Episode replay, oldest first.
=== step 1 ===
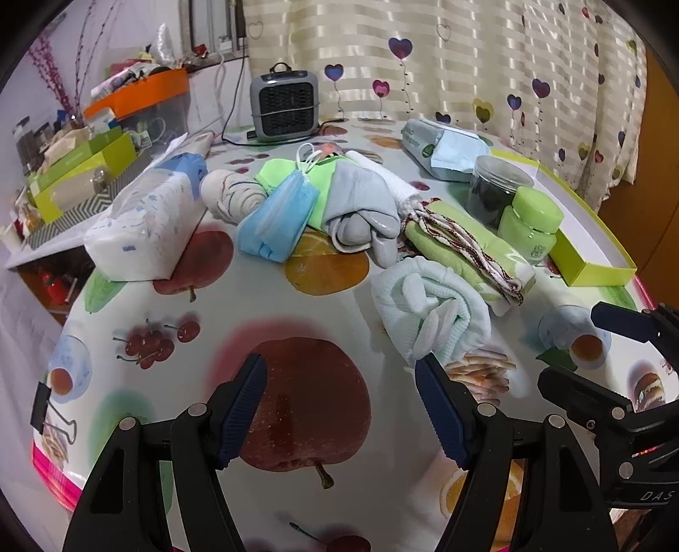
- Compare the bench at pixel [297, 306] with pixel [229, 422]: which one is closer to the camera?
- pixel [229, 422]
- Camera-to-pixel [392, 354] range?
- 6 inches
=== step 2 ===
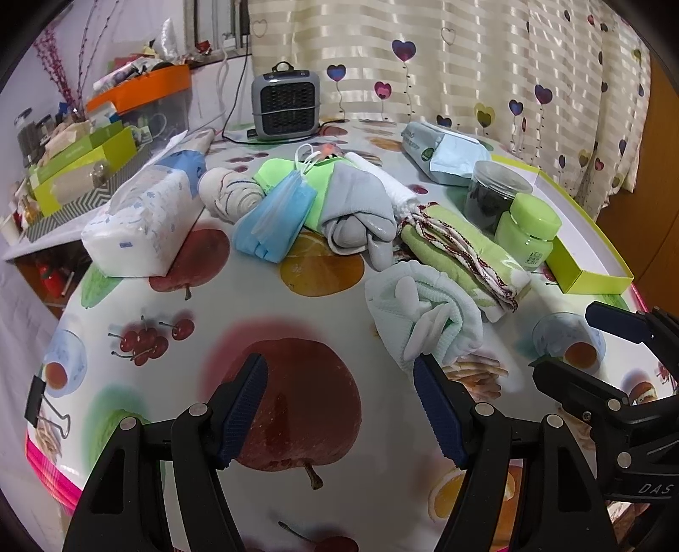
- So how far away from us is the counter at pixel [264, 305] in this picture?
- 7 inches
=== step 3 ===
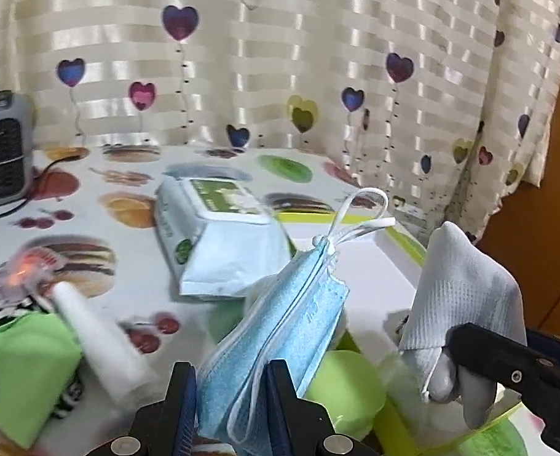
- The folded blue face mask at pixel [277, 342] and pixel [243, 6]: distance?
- 23 inches
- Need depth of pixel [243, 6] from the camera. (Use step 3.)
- 21 inches
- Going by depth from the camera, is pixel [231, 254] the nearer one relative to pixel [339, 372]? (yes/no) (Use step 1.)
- no
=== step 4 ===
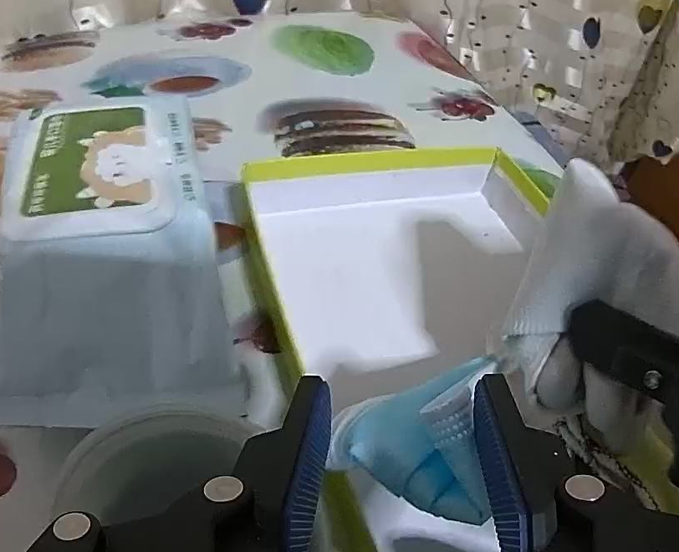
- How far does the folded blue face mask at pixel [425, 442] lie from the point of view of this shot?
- 5 inches
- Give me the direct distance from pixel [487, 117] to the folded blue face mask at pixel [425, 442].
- 12 inches
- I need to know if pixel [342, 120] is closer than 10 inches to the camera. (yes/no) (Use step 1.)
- no
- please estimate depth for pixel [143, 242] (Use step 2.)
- 6 inches
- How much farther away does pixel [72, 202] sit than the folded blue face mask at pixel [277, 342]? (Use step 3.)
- 11 inches
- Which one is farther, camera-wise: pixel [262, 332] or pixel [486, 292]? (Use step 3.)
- pixel [486, 292]
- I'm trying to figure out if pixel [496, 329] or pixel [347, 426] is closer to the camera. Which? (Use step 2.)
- pixel [347, 426]
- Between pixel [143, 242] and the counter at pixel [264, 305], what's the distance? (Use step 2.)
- 4 inches
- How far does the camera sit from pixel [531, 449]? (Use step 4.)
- 3 inches
